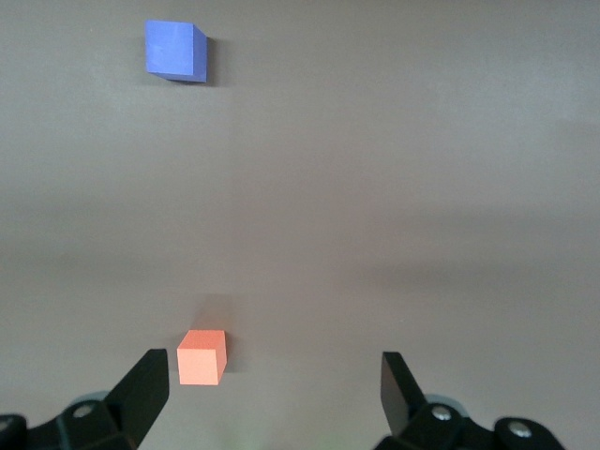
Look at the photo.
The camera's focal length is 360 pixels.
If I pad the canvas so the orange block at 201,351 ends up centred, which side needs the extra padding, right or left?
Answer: Left
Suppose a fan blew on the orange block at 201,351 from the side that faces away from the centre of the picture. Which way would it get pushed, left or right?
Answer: Right
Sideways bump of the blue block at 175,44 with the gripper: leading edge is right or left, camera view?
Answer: Left
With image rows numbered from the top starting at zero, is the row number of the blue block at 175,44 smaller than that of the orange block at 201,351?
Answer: Yes
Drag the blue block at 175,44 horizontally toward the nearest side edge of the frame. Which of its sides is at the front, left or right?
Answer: Left
